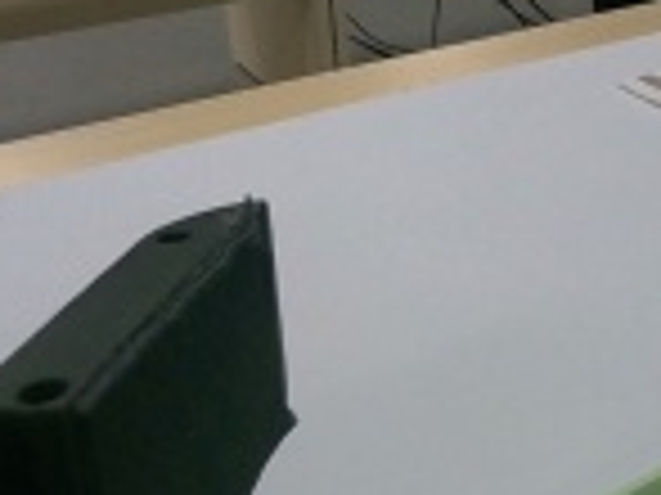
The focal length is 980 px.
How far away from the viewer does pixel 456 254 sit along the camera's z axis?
1.259 ft

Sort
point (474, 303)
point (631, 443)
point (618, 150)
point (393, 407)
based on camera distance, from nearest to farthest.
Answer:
point (631, 443) → point (393, 407) → point (474, 303) → point (618, 150)

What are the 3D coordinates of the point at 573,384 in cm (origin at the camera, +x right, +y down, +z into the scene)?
(7.8, 4.5, 30.9)

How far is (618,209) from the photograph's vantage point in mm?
401

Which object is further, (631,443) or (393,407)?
(393,407)

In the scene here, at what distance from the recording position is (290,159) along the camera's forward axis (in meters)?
0.47

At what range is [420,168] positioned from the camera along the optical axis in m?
0.45

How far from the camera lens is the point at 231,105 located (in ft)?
1.78

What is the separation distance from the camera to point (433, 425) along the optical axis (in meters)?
0.30

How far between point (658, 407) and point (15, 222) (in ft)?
0.90

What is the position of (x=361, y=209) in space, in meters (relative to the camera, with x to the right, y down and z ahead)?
(0.015, -0.016, 0.425)

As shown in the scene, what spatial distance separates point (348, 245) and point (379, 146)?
0.298 feet

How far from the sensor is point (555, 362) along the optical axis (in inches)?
12.63

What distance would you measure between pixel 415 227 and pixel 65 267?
0.13 meters

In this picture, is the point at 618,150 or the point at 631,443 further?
the point at 618,150

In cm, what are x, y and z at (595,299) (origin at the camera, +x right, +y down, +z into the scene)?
(9.6, 1.9, 34.7)

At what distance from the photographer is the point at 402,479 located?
0.941ft

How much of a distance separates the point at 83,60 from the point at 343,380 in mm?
2242

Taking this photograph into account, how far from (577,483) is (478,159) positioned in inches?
8.23

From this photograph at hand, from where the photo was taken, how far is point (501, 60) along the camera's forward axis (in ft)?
1.87

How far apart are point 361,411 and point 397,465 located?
2.6cm

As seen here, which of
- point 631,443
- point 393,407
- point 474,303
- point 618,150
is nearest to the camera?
point 631,443
